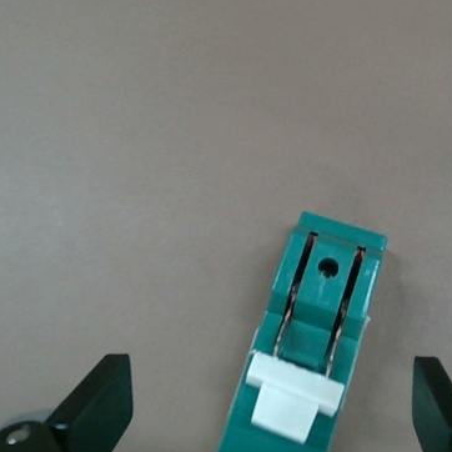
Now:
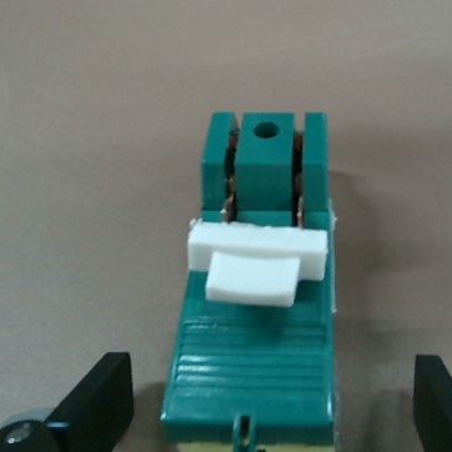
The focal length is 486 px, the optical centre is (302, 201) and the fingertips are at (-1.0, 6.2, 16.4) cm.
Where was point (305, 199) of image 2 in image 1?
[344, 327]
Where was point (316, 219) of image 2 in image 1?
[347, 345]
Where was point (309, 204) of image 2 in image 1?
[346, 329]
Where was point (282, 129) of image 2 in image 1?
[342, 267]
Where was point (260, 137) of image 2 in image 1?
[322, 273]
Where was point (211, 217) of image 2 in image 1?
[271, 320]
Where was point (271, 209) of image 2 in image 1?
[317, 326]
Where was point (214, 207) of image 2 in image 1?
[276, 312]
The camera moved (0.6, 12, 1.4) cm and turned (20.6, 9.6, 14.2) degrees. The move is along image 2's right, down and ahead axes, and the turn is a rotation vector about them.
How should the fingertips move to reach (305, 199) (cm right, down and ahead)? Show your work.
In image 1: (344, 327)
Lens distortion: small
With the camera's turn undone = (344, 327) rotated by (-20.6, -9.6, -14.2) degrees = (322, 533)
Parallax in y = 533 − 199 = 334 px
Pixels from centre = 533 − 201 = 332 px
Depth = (focal length × move down − pixels from centre × move ahead) / parallax = (486 × 12 − 332 × 1.4) / 334 = (5832 − 464.8) / 334 = 5367.2 / 334 = 16.1 cm
Right of the camera = (x − centre x) × depth / focal length = (305 − 302) × 16.1 / 486 = 0.1 cm
Down from the camera = (y − centre y) × depth / focal length = (199 − 201) × 16.1 / 486 = -0.1 cm
Offset = (right, down, depth) − fingertips = (0.1, -0.1, 16.1) − (-1.0, 6.2, 16.4) = (1.1, -6.3, -0.3) cm
Between the fingers? no
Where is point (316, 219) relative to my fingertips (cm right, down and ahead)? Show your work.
In image 1: (347, 345)
Lens distortion: small
With the camera's turn undone = (347, 345) rotated by (-20.6, -9.6, -14.2) degrees = (331, 555)
Parallax in y = 555 − 219 = 336 px
Pixels from centre = 555 − 201 = 354 px
Depth = (focal length × move down − pixels from centre × move ahead) / parallax = (486 × 12 − 354 × 1.4) / 336 = (5832 − 495.6) / 336 = 5336.4 / 336 = 15.9 cm
Right of the camera = (x − centre x) × depth / focal length = (316 − 302) × 15.9 / 486 = 0.5 cm
Down from the camera = (y − centre y) × depth / focal length = (219 − 201) × 15.9 / 486 = 0.6 cm
Offset = (right, down, depth) − fingertips = (0.5, 0.6, 15.9) − (-1.0, 6.2, 16.4) = (1.5, -5.6, -0.5) cm
Between the fingers? no
